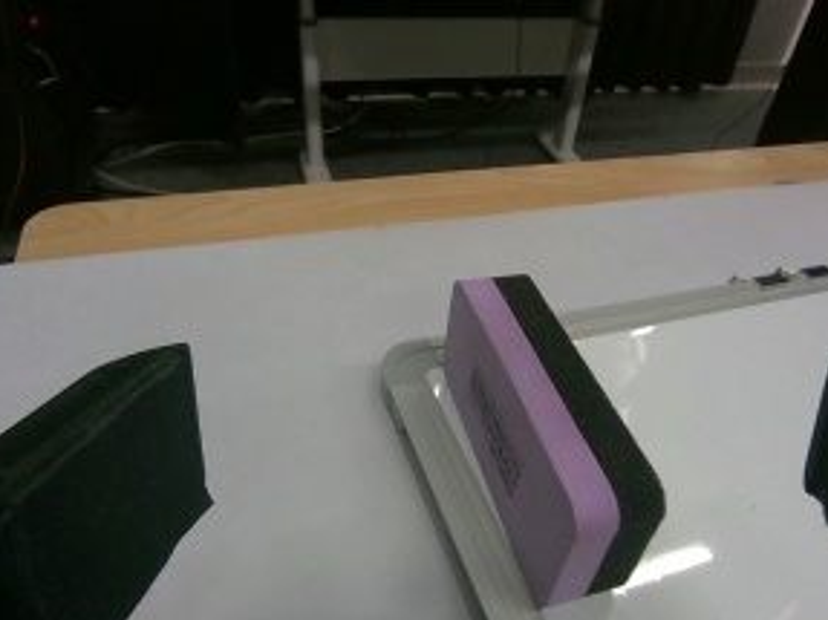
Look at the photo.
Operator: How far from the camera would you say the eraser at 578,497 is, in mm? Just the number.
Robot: 162
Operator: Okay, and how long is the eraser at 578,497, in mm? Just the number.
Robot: 107
